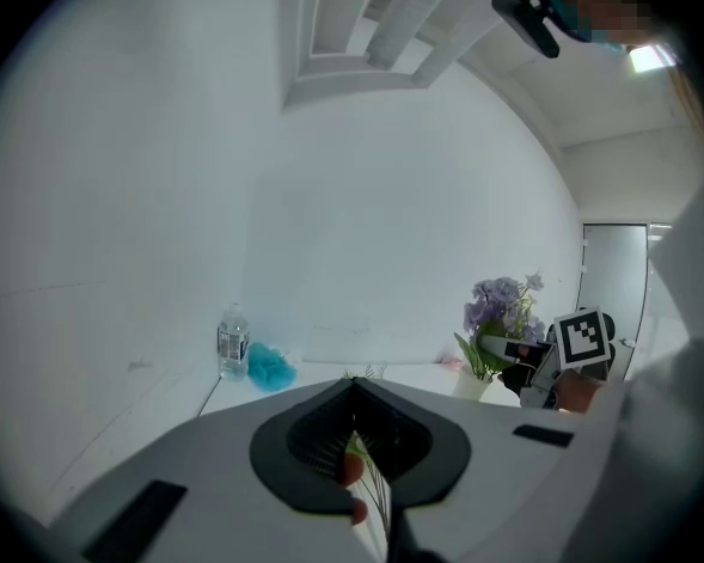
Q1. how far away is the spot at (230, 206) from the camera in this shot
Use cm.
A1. Maybe 33.3 cm.

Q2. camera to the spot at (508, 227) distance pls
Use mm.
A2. Approximately 770 mm.

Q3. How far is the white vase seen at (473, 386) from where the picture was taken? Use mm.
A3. The white vase seen at (473, 386) sits about 233 mm away.

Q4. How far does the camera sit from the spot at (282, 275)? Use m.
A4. About 0.516 m from the camera.

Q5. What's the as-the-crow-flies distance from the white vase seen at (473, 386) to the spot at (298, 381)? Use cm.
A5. Estimated: 42.2 cm.

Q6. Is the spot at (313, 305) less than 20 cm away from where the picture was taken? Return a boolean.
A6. false

